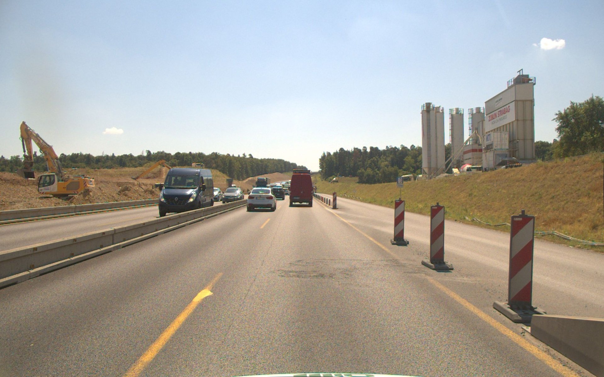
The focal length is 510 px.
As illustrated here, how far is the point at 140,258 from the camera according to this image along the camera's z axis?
11.0 meters

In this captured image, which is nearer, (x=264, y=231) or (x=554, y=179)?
(x=264, y=231)

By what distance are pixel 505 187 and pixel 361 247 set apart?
2366 centimetres

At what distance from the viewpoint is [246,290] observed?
7.69 metres

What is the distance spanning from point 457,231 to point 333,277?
453 inches

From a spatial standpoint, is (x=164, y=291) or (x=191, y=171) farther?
(x=191, y=171)

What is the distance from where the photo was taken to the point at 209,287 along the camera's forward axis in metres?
7.84

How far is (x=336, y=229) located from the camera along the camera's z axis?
62.2 ft

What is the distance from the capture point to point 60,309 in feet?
20.5

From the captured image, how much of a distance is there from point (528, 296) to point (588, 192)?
63.6 feet

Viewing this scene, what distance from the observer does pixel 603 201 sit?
71.2 feet

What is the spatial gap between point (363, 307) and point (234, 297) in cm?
184

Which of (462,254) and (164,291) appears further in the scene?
(462,254)

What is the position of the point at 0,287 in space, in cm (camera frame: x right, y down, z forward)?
(-448, 142, 743)

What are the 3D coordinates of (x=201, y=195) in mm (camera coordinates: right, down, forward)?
(-5525, 513, 26692)

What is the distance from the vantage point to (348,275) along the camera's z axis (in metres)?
8.97

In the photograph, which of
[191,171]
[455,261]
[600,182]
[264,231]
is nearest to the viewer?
[455,261]

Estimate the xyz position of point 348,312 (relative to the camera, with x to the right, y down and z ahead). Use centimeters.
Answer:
(52, 152, 639)

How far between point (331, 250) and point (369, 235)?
474 centimetres

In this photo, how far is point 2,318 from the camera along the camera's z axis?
5.85 meters

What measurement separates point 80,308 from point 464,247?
10294 mm

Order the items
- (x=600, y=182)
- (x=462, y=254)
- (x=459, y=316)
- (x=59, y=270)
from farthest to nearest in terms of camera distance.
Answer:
1. (x=600, y=182)
2. (x=462, y=254)
3. (x=59, y=270)
4. (x=459, y=316)

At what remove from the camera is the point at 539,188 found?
95.3ft
